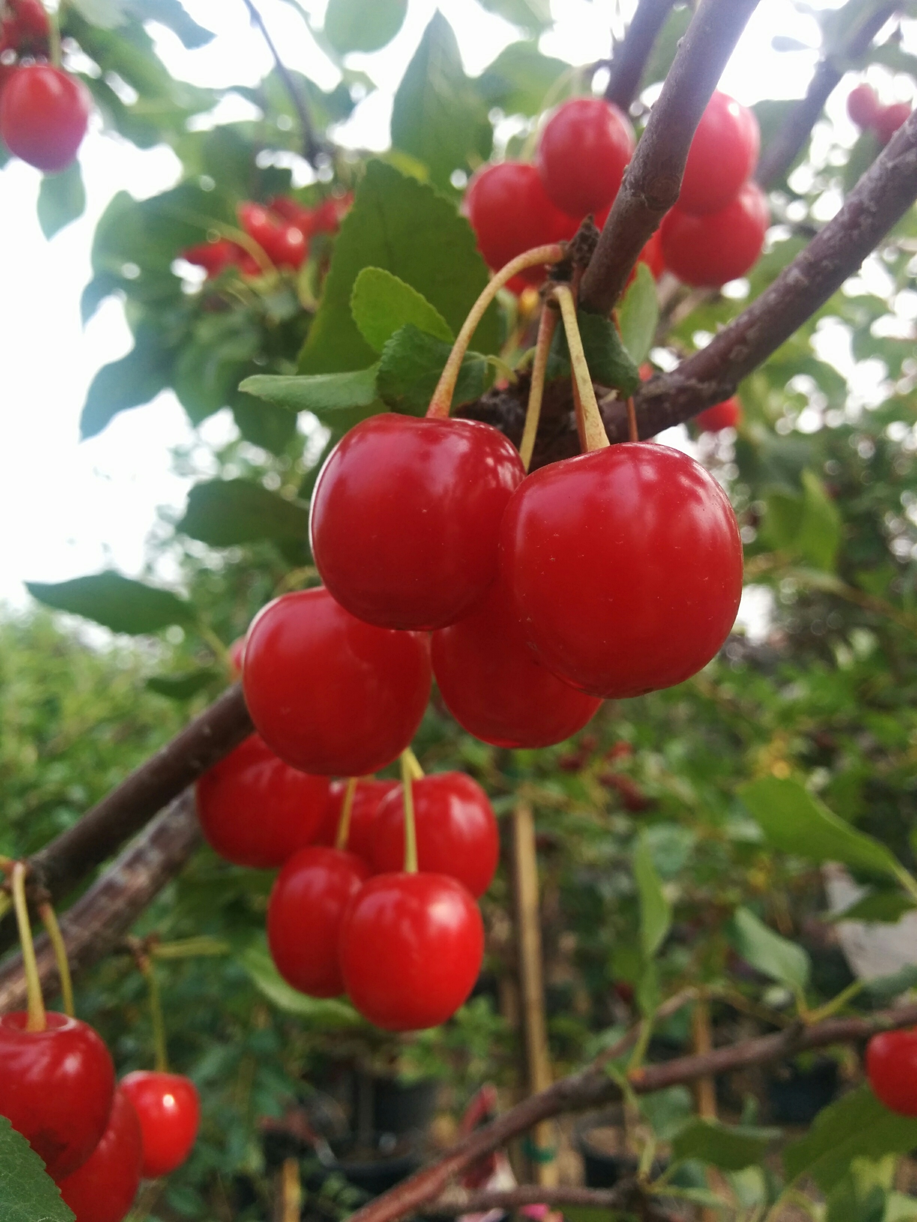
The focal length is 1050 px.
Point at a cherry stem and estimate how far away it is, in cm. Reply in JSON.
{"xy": [476, 318], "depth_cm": 9.9}
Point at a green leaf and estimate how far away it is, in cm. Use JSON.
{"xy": [402, 252], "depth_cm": 12.3}
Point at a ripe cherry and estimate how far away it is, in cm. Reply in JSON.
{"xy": [624, 567], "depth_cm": 8.6}
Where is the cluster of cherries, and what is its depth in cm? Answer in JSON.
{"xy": [597, 179], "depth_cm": 15.0}
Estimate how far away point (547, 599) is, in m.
0.09
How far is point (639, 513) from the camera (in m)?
0.09
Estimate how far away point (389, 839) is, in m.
0.15
